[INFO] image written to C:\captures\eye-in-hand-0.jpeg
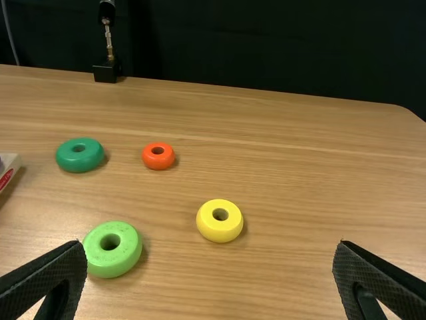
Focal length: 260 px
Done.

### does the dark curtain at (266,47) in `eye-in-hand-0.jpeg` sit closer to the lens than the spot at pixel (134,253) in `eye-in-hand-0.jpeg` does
No.

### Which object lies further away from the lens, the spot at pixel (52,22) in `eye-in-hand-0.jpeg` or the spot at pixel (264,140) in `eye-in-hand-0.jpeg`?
spot at pixel (52,22) in `eye-in-hand-0.jpeg`

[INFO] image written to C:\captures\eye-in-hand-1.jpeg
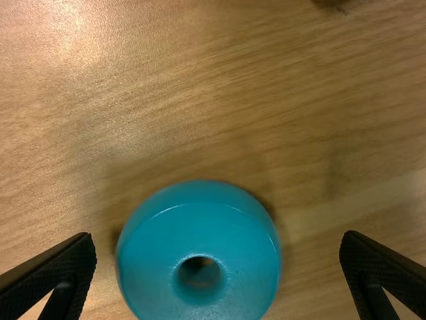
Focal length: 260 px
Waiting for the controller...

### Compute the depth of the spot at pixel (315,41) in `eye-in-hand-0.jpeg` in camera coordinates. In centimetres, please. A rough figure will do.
62

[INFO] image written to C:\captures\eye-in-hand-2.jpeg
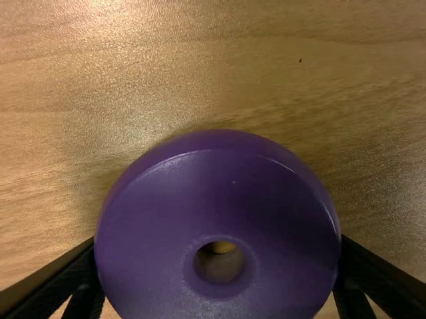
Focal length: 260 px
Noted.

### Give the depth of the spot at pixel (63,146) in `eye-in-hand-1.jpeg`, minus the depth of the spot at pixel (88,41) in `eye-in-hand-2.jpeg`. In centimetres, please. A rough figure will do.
2

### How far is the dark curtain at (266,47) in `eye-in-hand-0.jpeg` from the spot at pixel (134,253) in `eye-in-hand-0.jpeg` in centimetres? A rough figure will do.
58

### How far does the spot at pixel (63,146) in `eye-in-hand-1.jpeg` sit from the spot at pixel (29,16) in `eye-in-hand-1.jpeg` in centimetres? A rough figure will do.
5

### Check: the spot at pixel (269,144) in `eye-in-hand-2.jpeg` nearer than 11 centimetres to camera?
Yes.

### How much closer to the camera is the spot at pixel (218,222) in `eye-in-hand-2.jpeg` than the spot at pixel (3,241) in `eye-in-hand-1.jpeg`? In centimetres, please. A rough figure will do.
3

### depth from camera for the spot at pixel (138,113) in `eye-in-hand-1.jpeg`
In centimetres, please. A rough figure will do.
10

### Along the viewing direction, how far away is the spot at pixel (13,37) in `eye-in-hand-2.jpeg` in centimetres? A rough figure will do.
8

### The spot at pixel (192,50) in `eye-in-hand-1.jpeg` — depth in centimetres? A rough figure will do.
9

